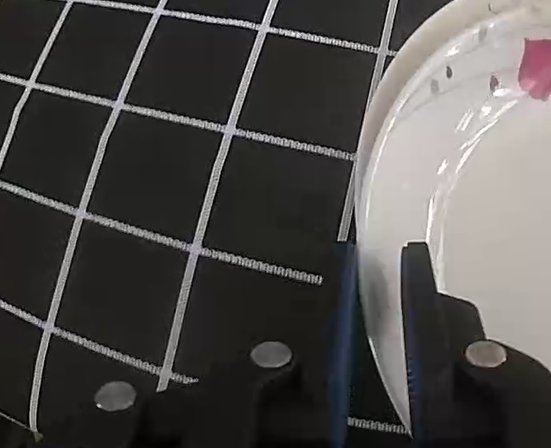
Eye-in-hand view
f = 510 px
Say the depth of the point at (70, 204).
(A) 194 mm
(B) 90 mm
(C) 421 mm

A

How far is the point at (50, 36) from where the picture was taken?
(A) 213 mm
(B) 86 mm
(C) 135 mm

A

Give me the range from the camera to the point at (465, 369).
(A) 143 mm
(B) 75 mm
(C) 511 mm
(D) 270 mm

B

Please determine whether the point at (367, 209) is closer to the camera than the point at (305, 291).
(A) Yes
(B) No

A

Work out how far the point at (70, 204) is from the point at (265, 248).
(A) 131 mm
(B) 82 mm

B

